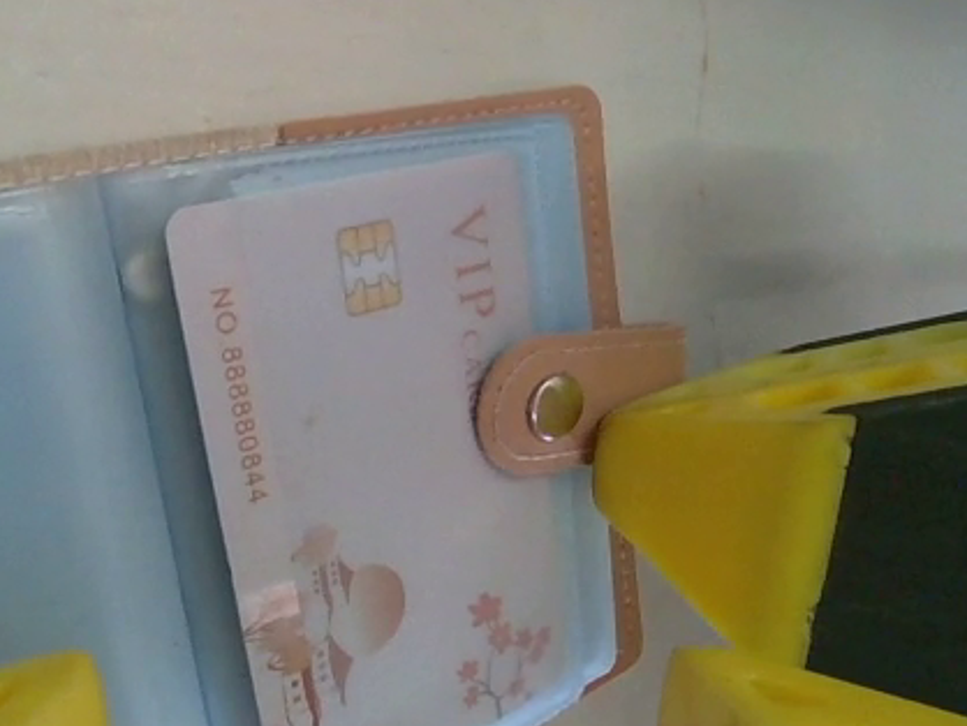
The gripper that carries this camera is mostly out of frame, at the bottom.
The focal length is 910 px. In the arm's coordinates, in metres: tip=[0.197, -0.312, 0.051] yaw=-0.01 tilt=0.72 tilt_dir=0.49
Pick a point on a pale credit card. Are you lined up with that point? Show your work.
Pale credit card: pixel (366, 475)
Where the gripper would land if lowered straight down: (250, 613)
Offset right in the picture ≈ 0.019 m
Offset up in the picture ≈ 0.015 m
Picture right, in the arm's axes = (cos(yaw), sin(yaw)) = (cos(-0.01), sin(-0.01)) = (1.000, -0.010)
Picture up, in the arm's axes = (-sin(yaw), cos(yaw)) = (0.010, 1.000)
Move = offset right × picture right + offset up × picture up = 0.019 × (1.000, -0.010) + 0.015 × (0.010, 1.000) = (0.019, 0.015) m
New position = tip + move = (0.197, -0.312) + (0.019, 0.015) = (0.216, -0.297) m
Length of the move = √(0.019² + 0.015²) = 0.024 m
Lined up (within 0.02 m)? 0.024 ≥ 0.02, so no
